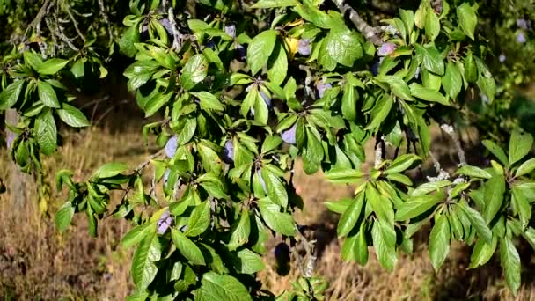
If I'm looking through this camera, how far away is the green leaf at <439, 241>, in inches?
42.1 in
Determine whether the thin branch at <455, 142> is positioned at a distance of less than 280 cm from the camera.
Yep
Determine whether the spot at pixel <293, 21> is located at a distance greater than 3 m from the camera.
Nope
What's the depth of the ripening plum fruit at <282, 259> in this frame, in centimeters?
138.2 cm
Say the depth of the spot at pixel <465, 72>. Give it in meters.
1.151 m
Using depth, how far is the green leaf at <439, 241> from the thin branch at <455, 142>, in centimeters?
16.8 cm
